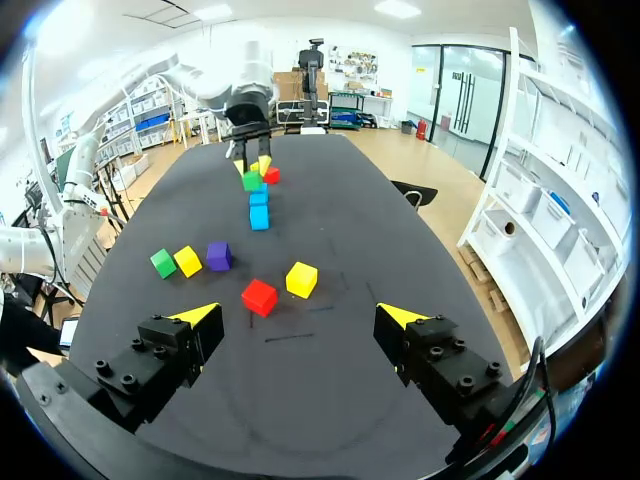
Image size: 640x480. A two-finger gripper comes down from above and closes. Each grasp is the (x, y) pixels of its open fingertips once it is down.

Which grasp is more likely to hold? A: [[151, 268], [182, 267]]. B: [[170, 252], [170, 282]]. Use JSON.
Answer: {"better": "B", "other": "blocked"}

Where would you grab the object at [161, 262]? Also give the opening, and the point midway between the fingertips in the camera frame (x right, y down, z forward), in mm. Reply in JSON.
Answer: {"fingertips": [[148, 278], [184, 254]], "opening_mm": 77, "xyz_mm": [-229, 55, 287]}

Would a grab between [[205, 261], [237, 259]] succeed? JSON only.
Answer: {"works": true}

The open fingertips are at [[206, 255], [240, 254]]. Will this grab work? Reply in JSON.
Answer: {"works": true}

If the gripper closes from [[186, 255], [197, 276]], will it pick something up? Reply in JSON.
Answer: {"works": true}

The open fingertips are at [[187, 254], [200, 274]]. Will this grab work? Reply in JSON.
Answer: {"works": true}

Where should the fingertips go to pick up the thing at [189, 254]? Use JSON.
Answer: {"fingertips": [[176, 274], [205, 260]]}

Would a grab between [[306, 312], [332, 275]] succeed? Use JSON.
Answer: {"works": false, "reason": "slips"}

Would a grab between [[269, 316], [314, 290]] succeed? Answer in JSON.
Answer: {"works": false, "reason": "finger_hits_object"}

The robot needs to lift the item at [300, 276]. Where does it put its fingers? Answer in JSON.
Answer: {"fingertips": [[292, 305], [318, 268]]}

